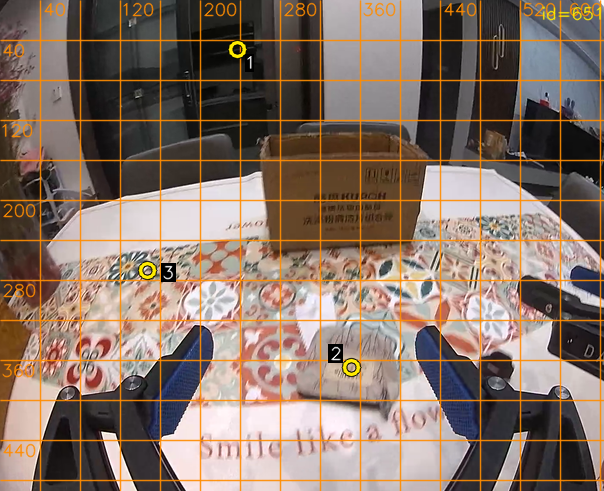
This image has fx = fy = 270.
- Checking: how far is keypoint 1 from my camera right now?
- ~2657 mm
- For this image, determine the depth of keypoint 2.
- ~238 mm
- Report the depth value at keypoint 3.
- ~400 mm
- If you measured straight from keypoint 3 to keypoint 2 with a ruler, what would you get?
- ~363 mm
